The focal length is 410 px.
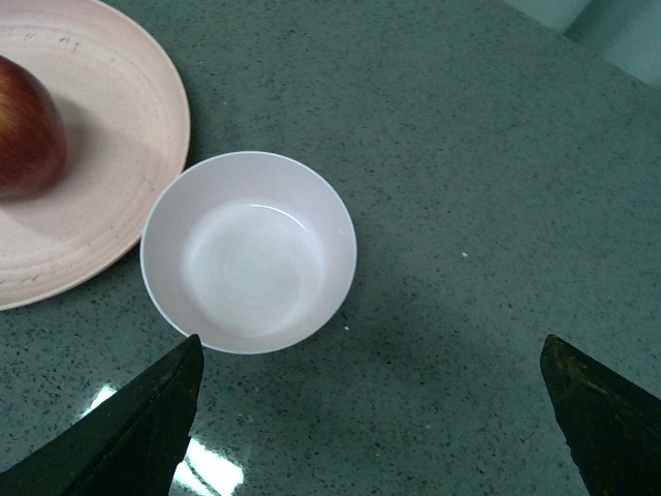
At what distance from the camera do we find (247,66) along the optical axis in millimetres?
316

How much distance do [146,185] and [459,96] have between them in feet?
0.826

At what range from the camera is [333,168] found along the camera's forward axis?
11.77 inches

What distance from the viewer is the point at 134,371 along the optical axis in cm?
24.0

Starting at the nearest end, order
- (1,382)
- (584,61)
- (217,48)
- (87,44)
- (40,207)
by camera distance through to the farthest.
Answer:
1. (1,382)
2. (40,207)
3. (87,44)
4. (217,48)
5. (584,61)

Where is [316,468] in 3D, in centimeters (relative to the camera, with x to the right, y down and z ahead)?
(-0.8, 12.5, 23.7)

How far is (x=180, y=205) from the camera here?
9.62 inches

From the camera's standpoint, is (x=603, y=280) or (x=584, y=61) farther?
(x=584, y=61)

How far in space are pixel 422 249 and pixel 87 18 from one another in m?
0.287

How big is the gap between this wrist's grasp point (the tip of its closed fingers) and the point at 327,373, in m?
0.162

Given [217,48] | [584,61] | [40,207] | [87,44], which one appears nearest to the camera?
[40,207]

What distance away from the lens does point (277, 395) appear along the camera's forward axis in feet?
0.810

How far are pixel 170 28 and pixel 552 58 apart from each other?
32.8cm

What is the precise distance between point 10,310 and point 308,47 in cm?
27.8

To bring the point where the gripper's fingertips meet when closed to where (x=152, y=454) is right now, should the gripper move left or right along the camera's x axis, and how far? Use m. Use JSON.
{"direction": "left", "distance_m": 0.042}

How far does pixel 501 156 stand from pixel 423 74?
9.3 cm

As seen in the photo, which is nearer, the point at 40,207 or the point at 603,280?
the point at 40,207

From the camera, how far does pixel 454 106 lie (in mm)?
334

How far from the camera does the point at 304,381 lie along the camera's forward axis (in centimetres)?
25.0

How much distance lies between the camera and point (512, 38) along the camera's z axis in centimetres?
36.8

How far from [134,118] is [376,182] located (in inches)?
6.87

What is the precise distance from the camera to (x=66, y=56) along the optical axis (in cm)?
28.6

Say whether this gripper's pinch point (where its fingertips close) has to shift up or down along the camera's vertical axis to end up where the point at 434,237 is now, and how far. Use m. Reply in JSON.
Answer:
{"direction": "up", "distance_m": 0.034}

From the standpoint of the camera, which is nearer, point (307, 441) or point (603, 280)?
point (307, 441)

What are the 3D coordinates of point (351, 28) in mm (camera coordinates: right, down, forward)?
(17, -188, 342)

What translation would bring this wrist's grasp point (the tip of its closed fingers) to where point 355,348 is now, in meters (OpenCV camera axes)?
(0.008, 0.038, 0.160)

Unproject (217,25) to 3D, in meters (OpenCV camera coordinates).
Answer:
(-0.090, -0.181, 0.324)
